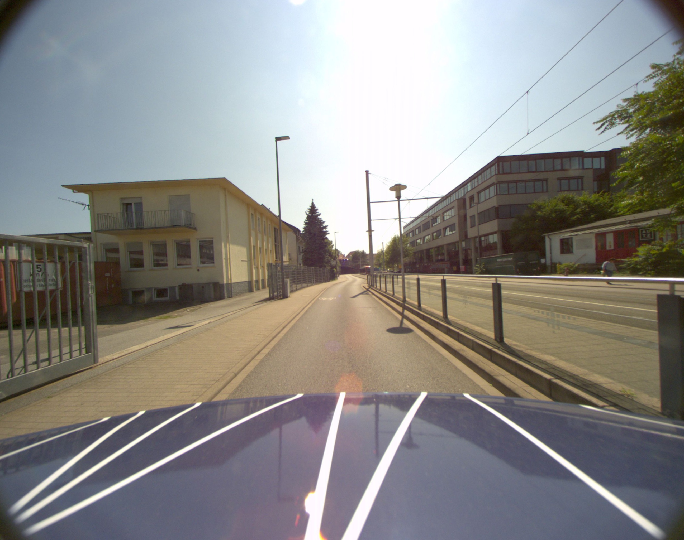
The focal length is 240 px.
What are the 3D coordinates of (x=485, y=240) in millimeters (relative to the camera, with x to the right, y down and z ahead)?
(24398, -5477, 41358)

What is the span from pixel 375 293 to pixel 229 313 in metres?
8.80

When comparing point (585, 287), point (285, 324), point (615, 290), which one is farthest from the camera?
point (585, 287)

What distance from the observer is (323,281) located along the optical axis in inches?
1281

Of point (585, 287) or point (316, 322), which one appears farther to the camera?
point (585, 287)

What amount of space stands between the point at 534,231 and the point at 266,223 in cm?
3028

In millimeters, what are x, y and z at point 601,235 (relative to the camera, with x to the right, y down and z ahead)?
(22421, -3275, 20850)

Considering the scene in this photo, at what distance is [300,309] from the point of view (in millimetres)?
10295

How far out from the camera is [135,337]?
6.87m

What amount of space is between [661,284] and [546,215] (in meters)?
20.1

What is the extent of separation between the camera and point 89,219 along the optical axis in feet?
48.3

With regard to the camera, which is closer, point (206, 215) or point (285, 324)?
point (285, 324)

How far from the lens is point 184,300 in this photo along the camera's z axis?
14110 millimetres

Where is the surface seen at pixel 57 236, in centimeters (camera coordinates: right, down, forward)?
(-1973, -252, 1660)

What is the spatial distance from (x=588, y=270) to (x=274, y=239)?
3048cm

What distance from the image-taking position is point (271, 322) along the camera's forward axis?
7.84 m

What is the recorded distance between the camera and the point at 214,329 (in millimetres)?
7070

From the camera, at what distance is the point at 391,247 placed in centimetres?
7408

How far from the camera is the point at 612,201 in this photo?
29.7 metres

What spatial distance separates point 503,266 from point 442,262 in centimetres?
3001

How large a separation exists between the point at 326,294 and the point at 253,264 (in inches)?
305

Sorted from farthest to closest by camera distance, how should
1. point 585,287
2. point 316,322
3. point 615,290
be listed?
point 585,287 → point 615,290 → point 316,322

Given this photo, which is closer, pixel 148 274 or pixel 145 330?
pixel 145 330
